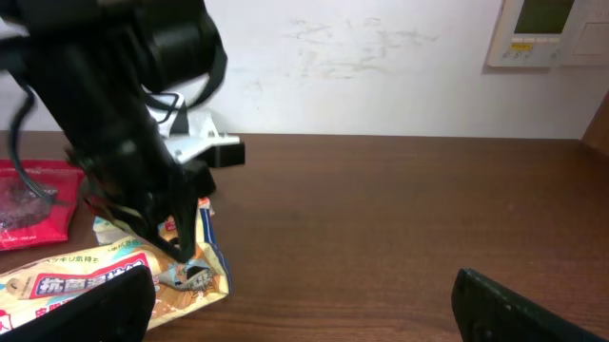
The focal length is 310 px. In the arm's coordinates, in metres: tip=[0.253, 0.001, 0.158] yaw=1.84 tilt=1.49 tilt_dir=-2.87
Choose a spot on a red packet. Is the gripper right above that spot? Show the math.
Red packet: pixel (34, 219)
Spot straight below the gripper: below the picture
Gap right in the picture ≈ -0.308 m
Gap up in the picture ≈ 0.211 m
Picture right, in the arm's axes = (cos(yaw), sin(yaw)) = (cos(1.84), sin(1.84)) = (-0.266, 0.964)
Picture up, in the arm's axes = (-sin(yaw), cos(yaw)) = (-0.964, -0.266)
Move = gap right × picture right + gap up × picture up = -0.308 × (-0.266, 0.964) + 0.211 × (-0.964, -0.266) = (-0.121, -0.353) m
New position = tip + move = (0.253, 0.001) + (-0.121, -0.353) = (0.132, -0.352) m
Length of the move = √((-0.121)² + (-0.353)²) = 0.373 m
Lined up (within 0.02 m)? 0.373 ≥ 0.02, so no
